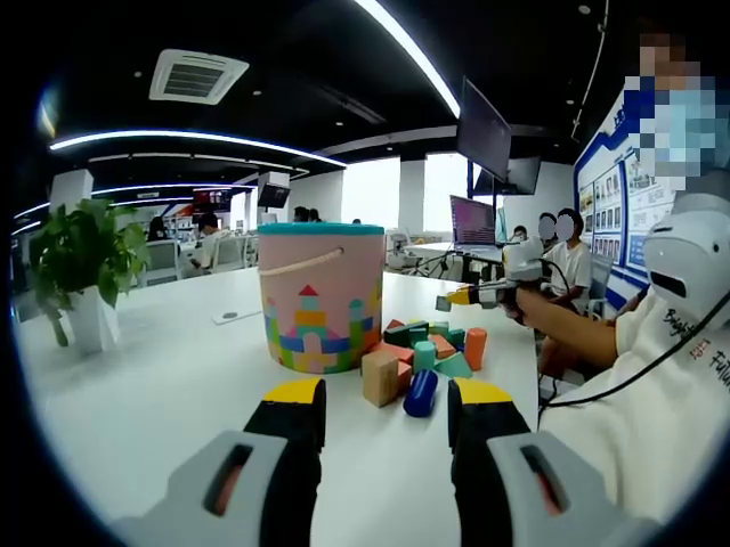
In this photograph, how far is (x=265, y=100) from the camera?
2.462 metres

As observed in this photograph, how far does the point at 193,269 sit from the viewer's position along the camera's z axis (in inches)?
86.73

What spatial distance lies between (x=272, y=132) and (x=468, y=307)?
4.736 m

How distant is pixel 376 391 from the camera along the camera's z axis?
0.247m

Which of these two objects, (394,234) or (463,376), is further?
(394,234)

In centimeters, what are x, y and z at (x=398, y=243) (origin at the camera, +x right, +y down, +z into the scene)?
(33.2, -65.6, 453.3)

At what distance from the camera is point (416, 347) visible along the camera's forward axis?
1.025 feet

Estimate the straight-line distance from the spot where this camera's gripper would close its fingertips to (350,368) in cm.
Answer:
22.0

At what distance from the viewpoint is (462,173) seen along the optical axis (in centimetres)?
433.5

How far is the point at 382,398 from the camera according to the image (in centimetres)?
25.0

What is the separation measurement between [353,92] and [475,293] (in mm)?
3482

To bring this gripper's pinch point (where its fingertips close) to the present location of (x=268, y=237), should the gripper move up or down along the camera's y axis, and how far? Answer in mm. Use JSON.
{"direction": "up", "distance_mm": 102}

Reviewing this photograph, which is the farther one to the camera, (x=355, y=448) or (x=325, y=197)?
(x=325, y=197)

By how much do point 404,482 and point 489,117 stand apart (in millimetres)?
1297

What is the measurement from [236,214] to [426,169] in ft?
17.014

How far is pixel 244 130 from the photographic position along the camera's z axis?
10.613 ft

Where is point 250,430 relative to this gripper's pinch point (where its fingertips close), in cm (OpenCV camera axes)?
(-4.3, 0.2, -6.3)

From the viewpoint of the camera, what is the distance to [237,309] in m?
0.523

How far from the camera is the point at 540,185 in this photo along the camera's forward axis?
3.571 metres

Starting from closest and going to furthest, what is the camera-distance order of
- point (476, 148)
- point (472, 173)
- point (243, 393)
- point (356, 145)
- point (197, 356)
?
point (243, 393)
point (197, 356)
point (476, 148)
point (472, 173)
point (356, 145)

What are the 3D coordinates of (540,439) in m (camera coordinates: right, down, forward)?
(0.048, 0.049, 0.048)

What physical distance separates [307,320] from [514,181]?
177.6cm

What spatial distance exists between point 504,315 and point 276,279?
52.6 centimetres

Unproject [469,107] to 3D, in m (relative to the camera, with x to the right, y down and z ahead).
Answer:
(0.359, -0.693, 0.749)

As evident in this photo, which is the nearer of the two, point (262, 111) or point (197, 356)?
point (197, 356)

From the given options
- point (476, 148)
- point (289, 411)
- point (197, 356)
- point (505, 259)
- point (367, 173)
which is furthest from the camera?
point (367, 173)

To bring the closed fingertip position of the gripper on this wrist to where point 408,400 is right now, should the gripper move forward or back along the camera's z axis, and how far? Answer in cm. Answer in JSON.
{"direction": "forward", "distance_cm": 11.0}
